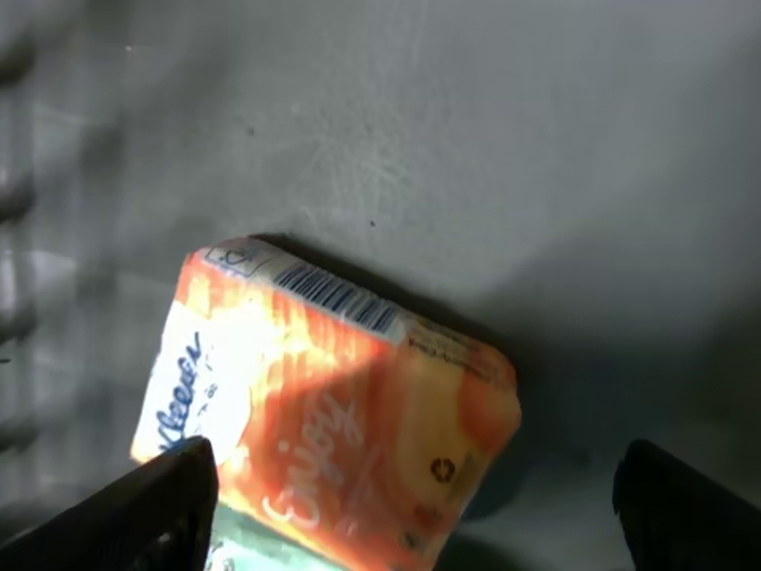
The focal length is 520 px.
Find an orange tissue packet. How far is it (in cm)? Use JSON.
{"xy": [330, 416], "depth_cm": 10.5}
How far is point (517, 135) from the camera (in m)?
0.109
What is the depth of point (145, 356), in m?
0.140
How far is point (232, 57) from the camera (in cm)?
11.8
